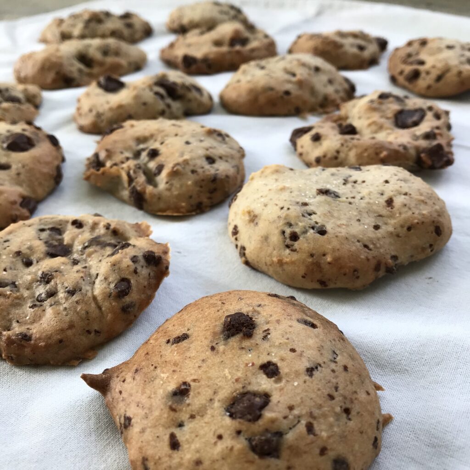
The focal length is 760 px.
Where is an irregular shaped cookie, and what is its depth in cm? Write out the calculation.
Location: (335, 223)
Endpoints: (228, 227), (450, 221)
Size in the image = √((450 - 228)² + (227 - 221)²) = 222 px
True size ≈ 6.9 cm
Depth = focal length · true size / size in the image = 760 · 6.9 / 222 = 23.6 cm
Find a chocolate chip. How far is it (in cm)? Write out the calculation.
Location: (248, 406)
Endpoints: (226, 413), (269, 399)
Size in the image = √((269 - 226)² + (413 - 399)²) = 45 px
True size ≈ 1.1 cm
Depth = focal length · true size / size in the image = 760 · 1.1 / 45 = 18.6 cm
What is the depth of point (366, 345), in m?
0.213
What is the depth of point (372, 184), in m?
0.248
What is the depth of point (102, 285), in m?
0.217
